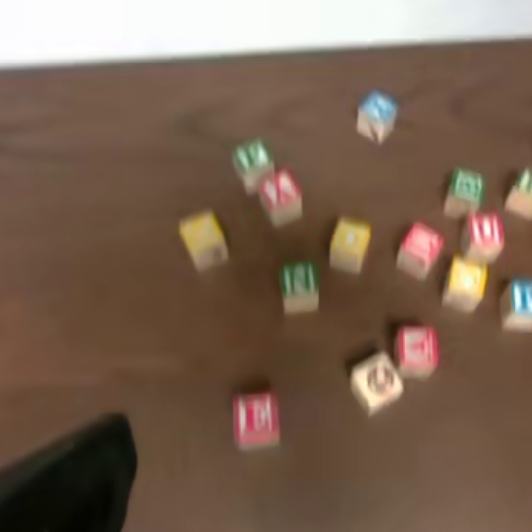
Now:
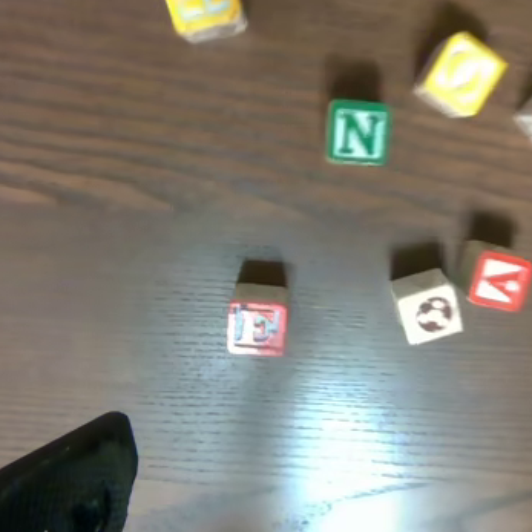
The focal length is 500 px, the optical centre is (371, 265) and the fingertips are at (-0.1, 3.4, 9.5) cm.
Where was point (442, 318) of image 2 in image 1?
[386, 380]
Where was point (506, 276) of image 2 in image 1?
[420, 340]
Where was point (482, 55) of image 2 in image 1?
[356, 227]
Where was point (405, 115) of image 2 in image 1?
[329, 279]
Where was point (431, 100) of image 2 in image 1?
[340, 264]
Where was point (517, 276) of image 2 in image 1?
[427, 338]
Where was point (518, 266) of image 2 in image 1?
[425, 331]
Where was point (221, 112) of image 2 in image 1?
[219, 304]
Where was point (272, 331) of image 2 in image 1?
[264, 420]
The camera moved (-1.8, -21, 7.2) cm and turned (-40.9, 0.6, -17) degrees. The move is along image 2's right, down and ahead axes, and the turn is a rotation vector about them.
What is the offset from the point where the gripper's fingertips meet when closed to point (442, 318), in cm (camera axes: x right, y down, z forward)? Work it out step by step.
Match in image 1: (386, 380)
Lens distortion: small
Without the rotation = (386, 380) rotated by (40.9, -0.6, 17) degrees = (403, 4)
Shift in y = 4 - 318 = -314 px
Pixels from centre = 4 - 265 = -261 px
Depth = (focal length · move down - pixels from centre · move ahead) / shift = (500 · (-21) - (-261) · 7.2) / (-314) = (-10500 - (-1879.2)) / (-314) = -8620.8 / (-314) = 27.5 cm
Right of the camera = (x - centre x) · depth / focal length = (442 - 371) · 27.5 / 500 = 3.9 cm
Down from the camera = (y - centre y) · depth / focal length = (318 - 265) · 27.5 / 500 = 2.9 cm
From the fingertips = (right, down, depth) - fingertips = (3.9, 2.9, 27.5) - (-0.1, 3.4, 9.5) = (4.0, -0.5, 18.0) cm
Between the fingers? no
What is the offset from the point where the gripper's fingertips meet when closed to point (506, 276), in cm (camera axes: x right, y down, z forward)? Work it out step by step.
Match in image 1: (420, 340)
Lens distortion: small
Without the rotation = (420, 340) rotated by (40.9, -0.6, 17) degrees = (454, -32)
Shift in y = -32 - 276 = -308 px
Pixels from centre = -32 - 265 = -297 px
Depth = (focal length · move down - pixels from centre · move ahead) / shift = (500 · (-21) - (-297) · 7.2) / (-308) = (-10500 - (-2138.4)) / (-308) = -8361.6 / (-308) = 27.1 cm
Right of the camera = (x - centre x) · depth / focal length = (506 - 371) · 27.1 / 500 = 7.3 cm
Down from the camera = (y - centre y) · depth / focal length = (276 - 265) · 27.1 / 500 = 0.6 cm
From the fingertips = (right, down, depth) - fingertips = (7.3, 0.6, 27.1) - (-0.1, 3.4, 9.5) = (7.4, -2.8, 17.6) cm
Between the fingers? no
